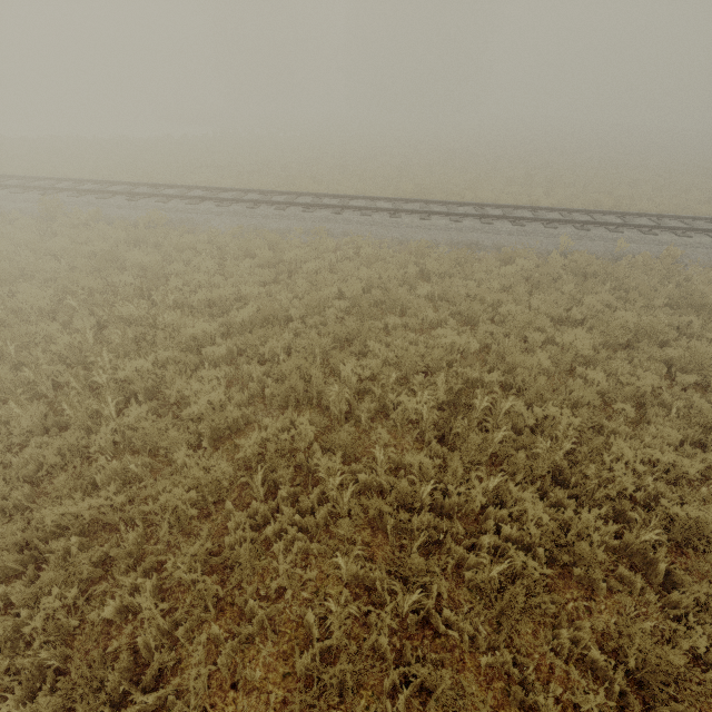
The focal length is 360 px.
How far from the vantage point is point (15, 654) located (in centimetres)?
313

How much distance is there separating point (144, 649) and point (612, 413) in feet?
24.2

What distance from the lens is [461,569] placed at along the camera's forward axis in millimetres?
4195

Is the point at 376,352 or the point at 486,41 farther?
the point at 486,41

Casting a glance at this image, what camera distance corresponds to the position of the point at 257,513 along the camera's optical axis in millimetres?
4562

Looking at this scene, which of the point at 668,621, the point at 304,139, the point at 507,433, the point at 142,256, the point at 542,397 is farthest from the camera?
the point at 304,139

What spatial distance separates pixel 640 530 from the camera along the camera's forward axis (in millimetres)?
4156

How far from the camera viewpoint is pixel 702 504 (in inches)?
182

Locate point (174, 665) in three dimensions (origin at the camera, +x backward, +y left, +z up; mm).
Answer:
(-3439, 1757, -2993)

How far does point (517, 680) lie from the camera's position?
336cm

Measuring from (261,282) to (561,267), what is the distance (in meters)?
8.87

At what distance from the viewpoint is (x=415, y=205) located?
14328mm

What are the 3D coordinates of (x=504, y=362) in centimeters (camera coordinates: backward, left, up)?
(-709, -296, -12)

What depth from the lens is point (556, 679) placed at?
3432mm

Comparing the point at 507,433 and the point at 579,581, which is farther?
the point at 507,433

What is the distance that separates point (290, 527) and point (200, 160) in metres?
24.6

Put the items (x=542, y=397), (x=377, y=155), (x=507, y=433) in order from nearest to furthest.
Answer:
1. (x=507, y=433)
2. (x=542, y=397)
3. (x=377, y=155)

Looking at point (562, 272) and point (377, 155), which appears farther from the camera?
point (377, 155)

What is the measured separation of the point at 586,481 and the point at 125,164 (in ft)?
90.5
